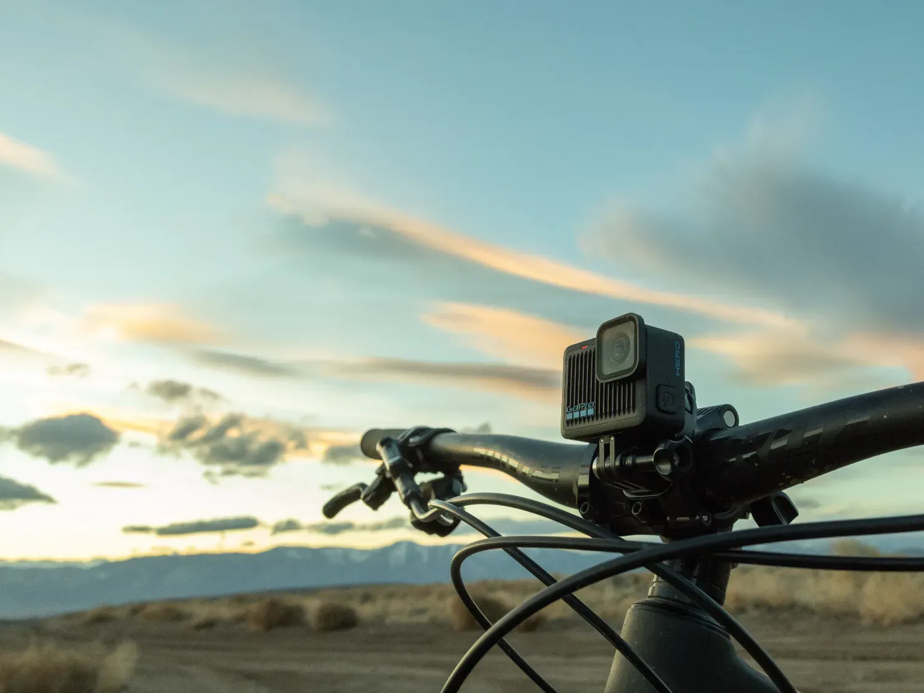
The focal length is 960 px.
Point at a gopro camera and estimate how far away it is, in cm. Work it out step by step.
Location: (624, 382)
Endpoints: (559, 427), (682, 348)
Span in pixels = √((682 − 559)² + (427 − 348)²) = 146 px
Real span ≈ 7.0 cm
Distance from the camera = focal length × real span / span in pixels = 960 × 7.0 / 146 = 46.0 cm
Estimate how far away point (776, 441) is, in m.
0.431
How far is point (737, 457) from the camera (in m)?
0.447
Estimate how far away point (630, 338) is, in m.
0.454
